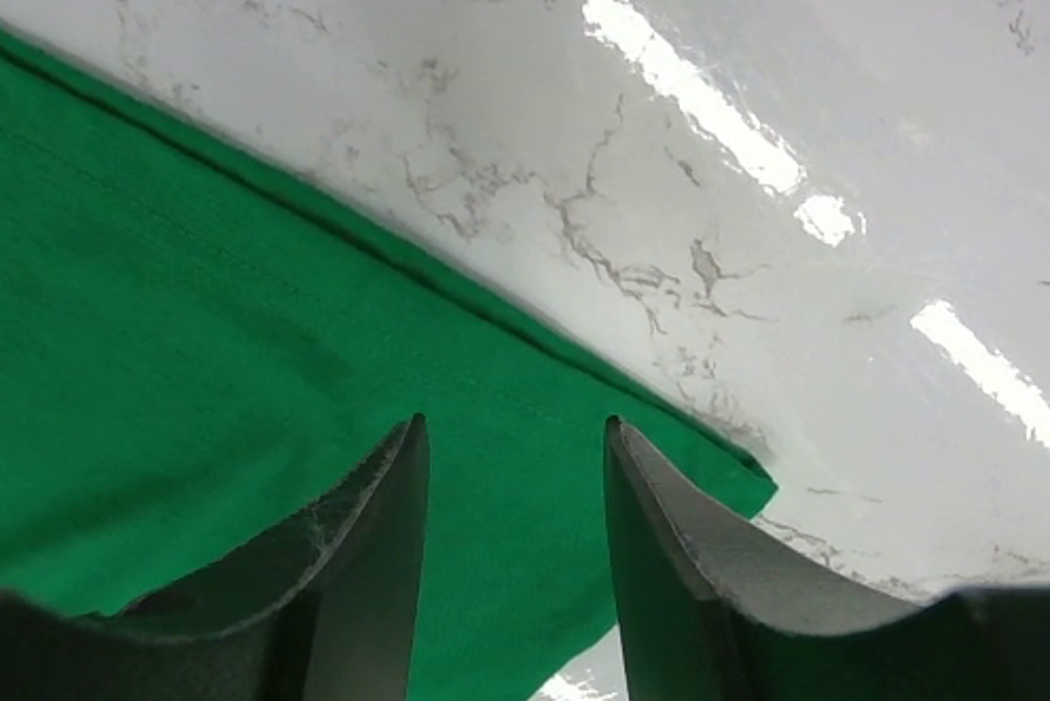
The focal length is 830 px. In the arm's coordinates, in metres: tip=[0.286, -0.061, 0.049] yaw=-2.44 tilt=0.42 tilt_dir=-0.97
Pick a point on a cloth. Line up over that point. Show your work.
Cloth: at (130, 342)
Going straight down, the gripper lands at: (505, 347)
Gap right in the image ~ -0.081 m
Gap up in the image ~ 0.005 m
Image right, in the arm's axes = (cos(yaw), sin(yaw)) = (cos(-2.44), sin(-2.44)) = (-0.764, -0.645)
Image up, in the arm's axes = (-sin(yaw), cos(yaw)) = (0.645, -0.764)
Move = gap right * image right + gap up * image up = -0.081 * (-0.764, -0.645) + 0.005 * (0.645, -0.764) = (0.065, 0.048) m
Goal = tip + move = (0.286, -0.061) + (0.065, 0.048) = (0.351, -0.013) m
Length of the move = sqrt(0.065**2 + 0.048**2) = 0.081 m
Lined up before moving (within 0.02 m)? 0.081 >= 0.02, so no
